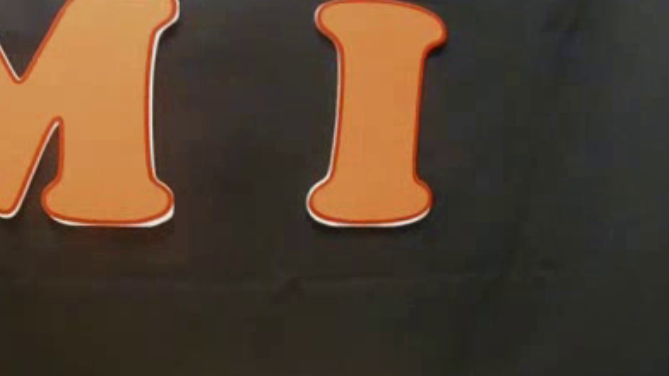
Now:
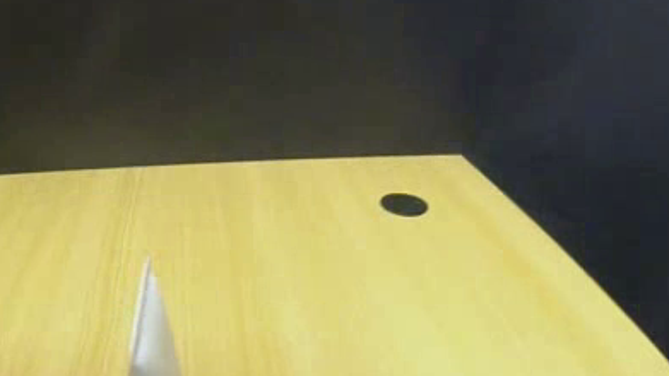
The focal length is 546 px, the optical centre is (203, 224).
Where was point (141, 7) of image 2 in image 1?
[158, 327]
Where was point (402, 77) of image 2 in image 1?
out of view
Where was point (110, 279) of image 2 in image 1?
out of view
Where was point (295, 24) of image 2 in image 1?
[290, 343]
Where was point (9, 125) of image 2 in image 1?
out of view
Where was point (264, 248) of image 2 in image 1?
out of view
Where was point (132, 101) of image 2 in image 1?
out of view
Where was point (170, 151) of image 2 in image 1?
out of view
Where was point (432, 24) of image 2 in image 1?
[409, 333]
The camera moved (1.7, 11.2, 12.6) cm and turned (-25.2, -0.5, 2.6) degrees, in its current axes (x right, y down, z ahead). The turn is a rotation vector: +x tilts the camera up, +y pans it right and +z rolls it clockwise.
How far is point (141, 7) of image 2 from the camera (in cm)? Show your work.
Same point in image 1: (158, 327)
Lens distortion: too large to triangulate
Estimated depth ~ 53.8 cm
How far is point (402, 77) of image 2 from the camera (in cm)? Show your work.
Same point in image 1: out of view, so can't triangulate
Estimated depth ~ 61.2 cm
